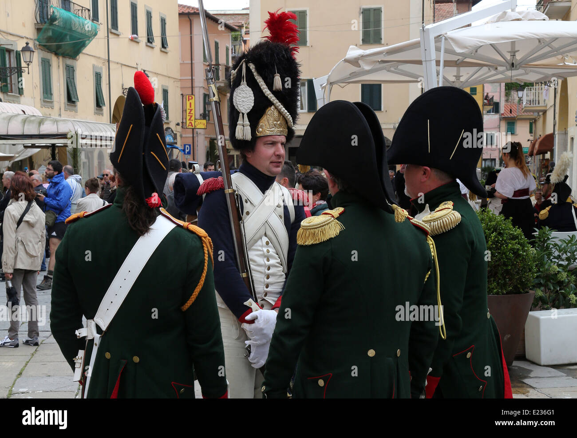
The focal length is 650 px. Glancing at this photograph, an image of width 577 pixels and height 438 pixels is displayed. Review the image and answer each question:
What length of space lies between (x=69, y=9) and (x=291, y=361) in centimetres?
2261

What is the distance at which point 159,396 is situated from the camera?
2.39 metres

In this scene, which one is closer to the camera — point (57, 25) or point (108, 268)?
point (108, 268)

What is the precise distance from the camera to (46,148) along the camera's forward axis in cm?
1820

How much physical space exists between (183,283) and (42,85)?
66.5 feet

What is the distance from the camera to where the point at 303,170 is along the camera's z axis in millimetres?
2859

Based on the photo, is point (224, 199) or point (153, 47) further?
point (153, 47)

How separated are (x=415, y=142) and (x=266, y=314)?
1.02 m

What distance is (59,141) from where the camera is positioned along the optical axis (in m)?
15.3

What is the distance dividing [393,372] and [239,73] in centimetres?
167

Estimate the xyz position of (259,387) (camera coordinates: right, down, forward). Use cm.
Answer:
(-13, 78, 303)

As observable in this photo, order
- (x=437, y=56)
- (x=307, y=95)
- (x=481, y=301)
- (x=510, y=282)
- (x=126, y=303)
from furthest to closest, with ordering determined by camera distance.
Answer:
(x=307, y=95)
(x=437, y=56)
(x=510, y=282)
(x=481, y=301)
(x=126, y=303)

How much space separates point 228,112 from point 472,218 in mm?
1312

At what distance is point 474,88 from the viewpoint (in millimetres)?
40938

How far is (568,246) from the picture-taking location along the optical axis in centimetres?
607

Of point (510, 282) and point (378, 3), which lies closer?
point (510, 282)

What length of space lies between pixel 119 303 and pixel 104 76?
81.5ft

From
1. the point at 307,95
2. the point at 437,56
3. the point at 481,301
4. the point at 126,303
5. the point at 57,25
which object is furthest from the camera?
the point at 307,95

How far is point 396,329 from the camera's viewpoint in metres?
2.37

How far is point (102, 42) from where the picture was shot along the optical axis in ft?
83.4

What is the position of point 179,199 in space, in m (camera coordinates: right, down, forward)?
(-0.54, -0.10, 3.25)

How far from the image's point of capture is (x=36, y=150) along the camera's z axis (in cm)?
1736

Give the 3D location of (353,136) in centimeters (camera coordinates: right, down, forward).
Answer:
(23, -29, 230)
